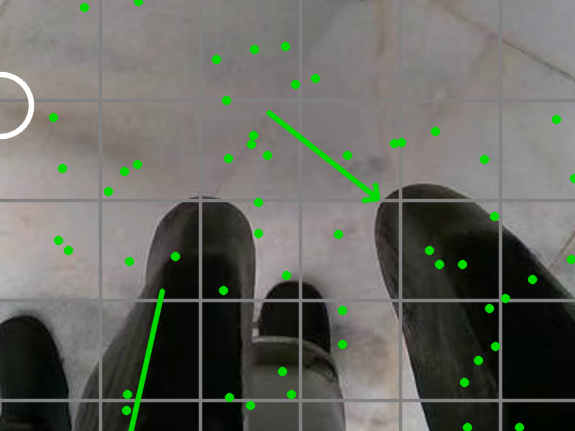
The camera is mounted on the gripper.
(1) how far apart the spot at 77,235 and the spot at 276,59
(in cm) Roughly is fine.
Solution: 28 cm.
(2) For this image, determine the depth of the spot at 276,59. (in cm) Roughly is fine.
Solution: 65 cm.
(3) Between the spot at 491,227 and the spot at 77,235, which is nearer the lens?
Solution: The spot at 491,227.
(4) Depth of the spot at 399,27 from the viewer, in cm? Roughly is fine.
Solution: 65 cm.
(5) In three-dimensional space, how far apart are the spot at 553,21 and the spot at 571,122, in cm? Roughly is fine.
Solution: 10 cm.
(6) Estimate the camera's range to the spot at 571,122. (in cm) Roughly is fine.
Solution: 64 cm.
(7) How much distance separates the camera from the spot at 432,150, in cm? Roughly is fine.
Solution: 64 cm.
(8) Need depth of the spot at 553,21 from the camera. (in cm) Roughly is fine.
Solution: 65 cm.
